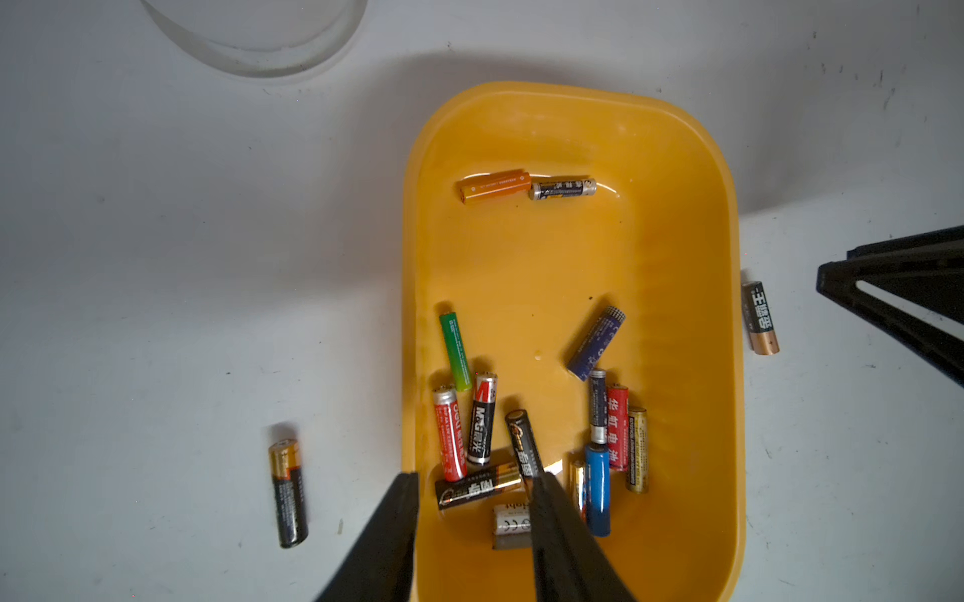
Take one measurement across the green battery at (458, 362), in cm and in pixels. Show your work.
Actual size ≈ 4.3 cm
Edges: (447, 313), (465, 390)
Apparent size = √((465 − 447)² + (390 − 313)²) = 79 px
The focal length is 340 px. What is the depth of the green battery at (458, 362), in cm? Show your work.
Distance = focal length × actual size ÷ apparent size = 340 × 4.3 ÷ 79 = 18.5 cm
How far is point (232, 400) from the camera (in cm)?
18.3
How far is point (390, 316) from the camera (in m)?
0.20
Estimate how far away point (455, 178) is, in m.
0.20
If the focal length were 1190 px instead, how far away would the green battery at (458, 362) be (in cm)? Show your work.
Distance = focal length × actual size ÷ apparent size = 1190 × 4.3 ÷ 79 = 64.8 cm
